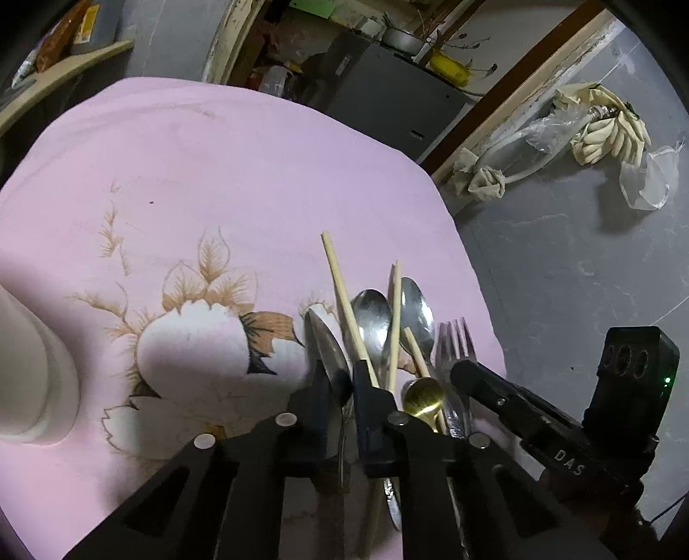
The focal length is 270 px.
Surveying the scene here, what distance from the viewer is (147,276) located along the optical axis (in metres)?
0.10

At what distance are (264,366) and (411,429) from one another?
0.229 feet

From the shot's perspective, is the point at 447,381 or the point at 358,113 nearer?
the point at 447,381

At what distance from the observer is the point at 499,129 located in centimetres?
52.9

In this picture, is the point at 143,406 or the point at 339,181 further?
the point at 339,181

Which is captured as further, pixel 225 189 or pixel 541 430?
pixel 225 189

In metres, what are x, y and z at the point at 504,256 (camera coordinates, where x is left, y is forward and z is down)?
(-0.468, 0.647, -0.123)

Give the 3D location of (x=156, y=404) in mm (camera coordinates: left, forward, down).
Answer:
(76, 84, 43)

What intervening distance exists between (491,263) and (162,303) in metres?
0.80

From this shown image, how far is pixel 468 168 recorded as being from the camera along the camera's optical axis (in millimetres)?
578

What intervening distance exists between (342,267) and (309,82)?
1.41 meters

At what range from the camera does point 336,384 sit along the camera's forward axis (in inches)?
4.16

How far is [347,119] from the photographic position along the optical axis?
2.734 ft

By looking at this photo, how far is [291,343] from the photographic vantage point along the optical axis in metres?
0.13

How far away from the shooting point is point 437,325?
195 mm

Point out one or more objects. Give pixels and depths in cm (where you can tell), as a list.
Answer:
- dark cabinet (378, 99): 76.1 cm
- grey floor (581, 280)
- pink flower-print cloth (215, 172): 14.6 cm
- white utensil holder (30, 375)
- small gold spoon (423, 396): 14.4 cm

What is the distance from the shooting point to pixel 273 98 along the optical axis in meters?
0.22

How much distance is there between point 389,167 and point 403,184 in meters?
0.03
